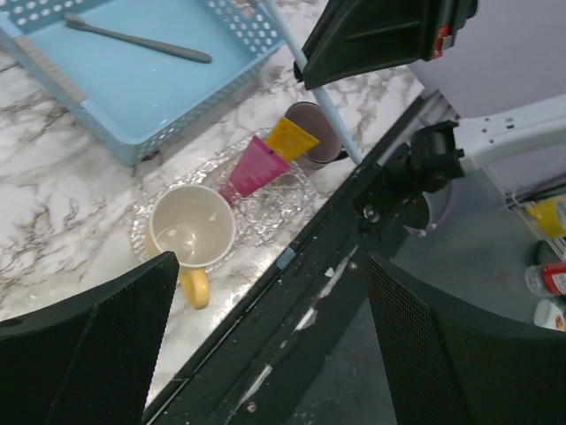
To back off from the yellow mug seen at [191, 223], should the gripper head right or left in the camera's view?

right

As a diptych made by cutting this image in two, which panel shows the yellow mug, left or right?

left

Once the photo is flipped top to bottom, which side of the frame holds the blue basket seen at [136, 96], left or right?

left

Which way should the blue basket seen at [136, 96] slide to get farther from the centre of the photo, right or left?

left

